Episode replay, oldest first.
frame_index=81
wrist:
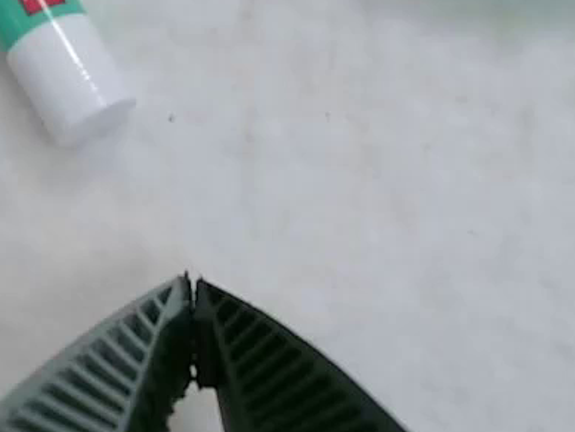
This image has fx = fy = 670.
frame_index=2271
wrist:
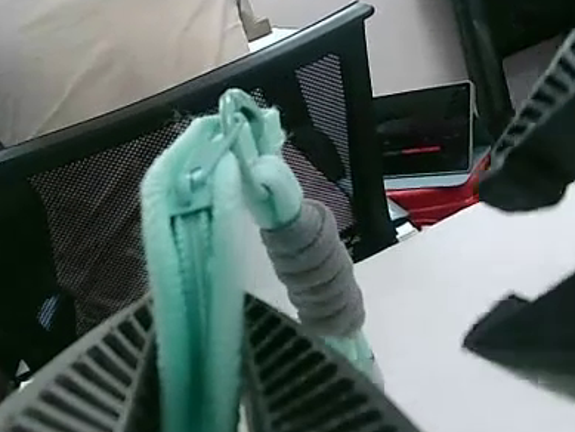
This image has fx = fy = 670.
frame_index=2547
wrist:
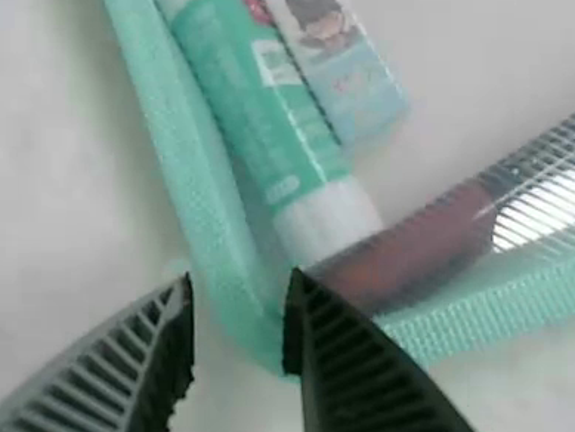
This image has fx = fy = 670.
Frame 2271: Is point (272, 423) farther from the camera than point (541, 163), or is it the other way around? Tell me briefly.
Of the pair point (272, 423) and point (541, 163), the one farther out is point (541, 163).
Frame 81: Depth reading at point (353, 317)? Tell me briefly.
The distance between the lens and point (353, 317) is 18 cm.
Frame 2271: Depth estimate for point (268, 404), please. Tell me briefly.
Point (268, 404) sits 10 cm from the camera.
